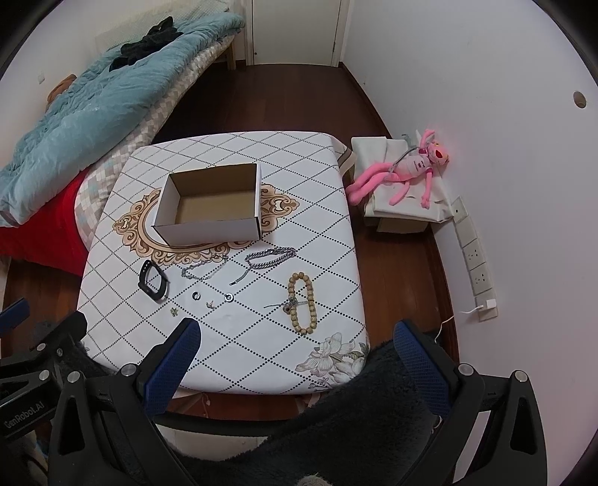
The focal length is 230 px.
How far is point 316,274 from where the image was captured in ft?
1.211

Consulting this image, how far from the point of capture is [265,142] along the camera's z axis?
0.497 meters

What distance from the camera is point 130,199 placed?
41.3cm

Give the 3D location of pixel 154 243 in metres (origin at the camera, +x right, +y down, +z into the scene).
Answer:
(-0.267, -0.020, 0.373)

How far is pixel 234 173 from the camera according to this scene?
1.263 ft

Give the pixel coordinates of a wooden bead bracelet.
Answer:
[303, 303]

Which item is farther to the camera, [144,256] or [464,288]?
[464,288]

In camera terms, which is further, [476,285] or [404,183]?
[404,183]

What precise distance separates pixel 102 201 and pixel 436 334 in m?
1.170

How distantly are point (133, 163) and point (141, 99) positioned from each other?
24.6 cm

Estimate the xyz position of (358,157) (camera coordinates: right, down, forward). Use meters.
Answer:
(0.246, -0.386, 0.847)

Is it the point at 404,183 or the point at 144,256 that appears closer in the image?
the point at 144,256

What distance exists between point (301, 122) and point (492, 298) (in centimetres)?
130.8

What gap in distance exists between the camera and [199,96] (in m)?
1.365

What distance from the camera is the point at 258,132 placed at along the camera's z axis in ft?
1.683

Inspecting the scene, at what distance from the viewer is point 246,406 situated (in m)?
0.615

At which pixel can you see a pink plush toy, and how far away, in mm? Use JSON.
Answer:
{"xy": [407, 168], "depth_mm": 762}

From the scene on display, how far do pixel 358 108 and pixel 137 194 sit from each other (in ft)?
5.009

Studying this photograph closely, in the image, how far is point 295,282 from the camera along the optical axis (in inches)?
14.21
